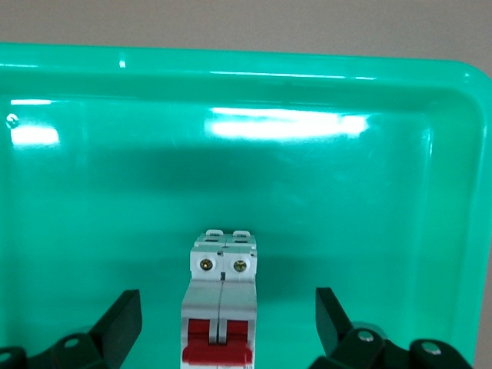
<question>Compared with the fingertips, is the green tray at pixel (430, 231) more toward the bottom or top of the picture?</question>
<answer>The green tray at pixel (430, 231) is nearer the top of the picture than the fingertips.</answer>
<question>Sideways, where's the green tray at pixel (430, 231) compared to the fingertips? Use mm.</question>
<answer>Close to 130 millimetres to the right.</answer>
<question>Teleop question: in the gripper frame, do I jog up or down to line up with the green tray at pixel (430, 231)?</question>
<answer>Go up.</answer>
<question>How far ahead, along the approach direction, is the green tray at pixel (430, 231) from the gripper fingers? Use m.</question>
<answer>Still 0.030 metres.</answer>
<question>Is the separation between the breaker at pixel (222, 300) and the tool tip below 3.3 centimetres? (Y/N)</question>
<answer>Y</answer>
